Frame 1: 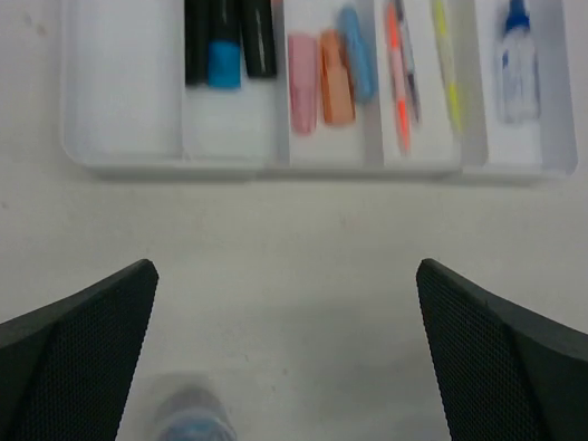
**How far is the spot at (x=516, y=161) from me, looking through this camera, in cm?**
around 42.7 cm

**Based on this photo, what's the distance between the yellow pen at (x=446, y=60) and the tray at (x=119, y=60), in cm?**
around 29.1 cm

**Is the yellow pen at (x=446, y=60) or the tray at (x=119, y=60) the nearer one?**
the tray

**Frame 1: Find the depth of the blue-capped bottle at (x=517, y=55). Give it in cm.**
around 41.8 cm

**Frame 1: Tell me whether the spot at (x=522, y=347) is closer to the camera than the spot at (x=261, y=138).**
yes

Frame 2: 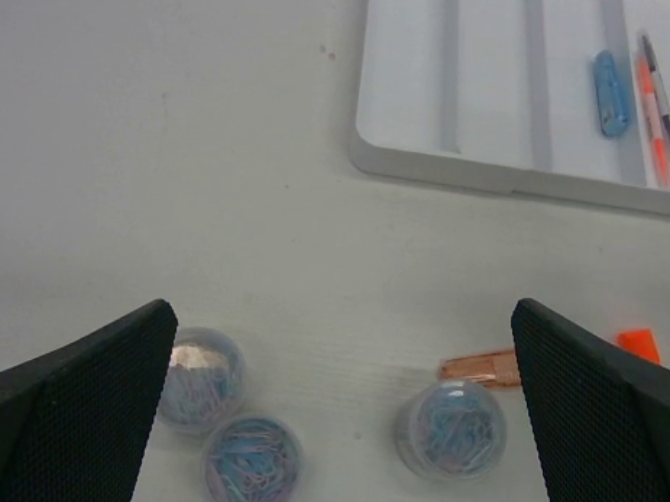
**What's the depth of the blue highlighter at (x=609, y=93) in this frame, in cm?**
around 47.6 cm

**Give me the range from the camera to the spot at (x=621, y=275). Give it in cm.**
around 43.8 cm

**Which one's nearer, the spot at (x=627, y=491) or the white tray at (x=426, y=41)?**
the spot at (x=627, y=491)

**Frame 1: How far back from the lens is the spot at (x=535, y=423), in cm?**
around 7.5 cm

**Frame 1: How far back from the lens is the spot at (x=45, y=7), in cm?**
around 32.3 cm

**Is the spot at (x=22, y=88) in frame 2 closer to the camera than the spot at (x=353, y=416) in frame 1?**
no

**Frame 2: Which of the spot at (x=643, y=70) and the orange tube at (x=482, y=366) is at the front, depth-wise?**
the orange tube at (x=482, y=366)

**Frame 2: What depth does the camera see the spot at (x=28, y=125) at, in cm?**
around 43.1 cm

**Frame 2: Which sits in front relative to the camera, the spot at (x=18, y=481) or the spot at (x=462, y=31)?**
the spot at (x=18, y=481)

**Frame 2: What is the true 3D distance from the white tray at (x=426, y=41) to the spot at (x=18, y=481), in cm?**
around 48.6 cm

